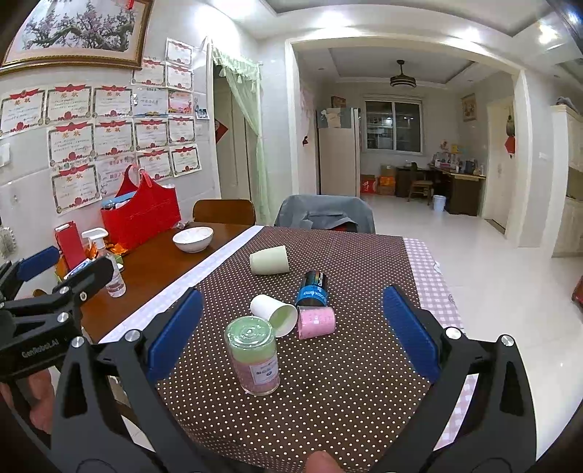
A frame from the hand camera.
1. Quick one: depth of pixel (461,133)? Give it in m. Leave out the unit.
3.48
2. How far is pixel (207,299) from me, looking through this camera? Give it in m. Leave out the unit.
0.53
3. distance camera pixel (178,179)
Give it in m. Leave out the unit.
1.34
4. At what distance from the camera does pixel (129,195) appear? Give it in m. Leave out the unit.
0.88
5. Range to pixel (431,117)? Give it in m. Leave out the unit.
3.90
6. How far away does pixel (173,131) sit from the point where this was shot? Give it in m. Leave out the unit.
1.23
7. Pixel (254,117) closer than 1 m to the lens?
no
8. So how far is pixel (461,133) from pixel (431,117)? Give it in m. Leave out the unit.
0.79
